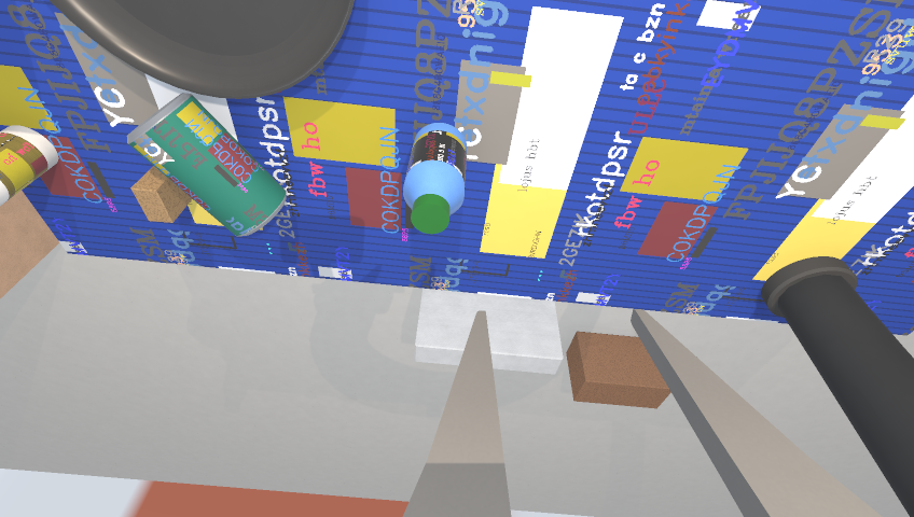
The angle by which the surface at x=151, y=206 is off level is 0°.
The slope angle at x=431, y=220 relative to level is 0°.
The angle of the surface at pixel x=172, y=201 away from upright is 0°.
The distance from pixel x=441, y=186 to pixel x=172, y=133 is 9 inches.
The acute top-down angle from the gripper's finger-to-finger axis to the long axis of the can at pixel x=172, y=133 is 61°.
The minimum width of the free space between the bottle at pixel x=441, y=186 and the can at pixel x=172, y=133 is 5 inches.
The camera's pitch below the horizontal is 46°.
